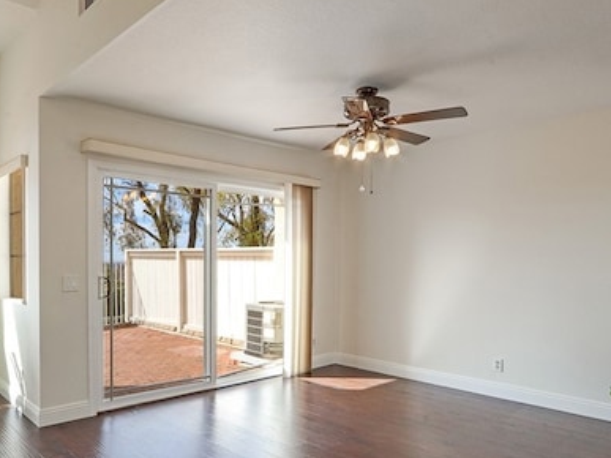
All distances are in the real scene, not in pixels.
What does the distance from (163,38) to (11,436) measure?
2855 mm

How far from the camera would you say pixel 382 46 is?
2.96 m

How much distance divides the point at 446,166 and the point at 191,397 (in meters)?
3.43

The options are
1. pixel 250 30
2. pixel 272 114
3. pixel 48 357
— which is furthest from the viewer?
pixel 272 114

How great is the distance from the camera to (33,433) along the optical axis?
3.08 m

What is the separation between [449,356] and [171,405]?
2852 mm

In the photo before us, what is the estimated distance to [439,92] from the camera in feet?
12.4

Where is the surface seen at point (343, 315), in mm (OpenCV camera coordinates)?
(436, 1078, 5938)

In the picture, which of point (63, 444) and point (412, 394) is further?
point (412, 394)

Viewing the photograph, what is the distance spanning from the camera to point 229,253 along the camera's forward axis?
5473 millimetres

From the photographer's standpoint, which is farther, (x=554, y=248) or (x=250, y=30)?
(x=554, y=248)

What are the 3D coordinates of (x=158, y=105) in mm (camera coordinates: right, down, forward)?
(-1202, -997, 3798)

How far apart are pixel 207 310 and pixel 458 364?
259cm

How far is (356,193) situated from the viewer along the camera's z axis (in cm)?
594

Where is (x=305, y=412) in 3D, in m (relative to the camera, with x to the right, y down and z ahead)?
(-0.01, 1.55, 3.92)

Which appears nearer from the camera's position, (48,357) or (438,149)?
(48,357)

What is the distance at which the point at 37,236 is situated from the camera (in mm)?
3371

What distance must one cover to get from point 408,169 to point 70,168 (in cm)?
350

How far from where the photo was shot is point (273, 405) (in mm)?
4107

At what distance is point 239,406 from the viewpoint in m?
4.01

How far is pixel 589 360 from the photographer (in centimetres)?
428

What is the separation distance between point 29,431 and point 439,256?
13.6ft

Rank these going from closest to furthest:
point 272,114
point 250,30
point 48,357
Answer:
point 250,30 < point 48,357 < point 272,114
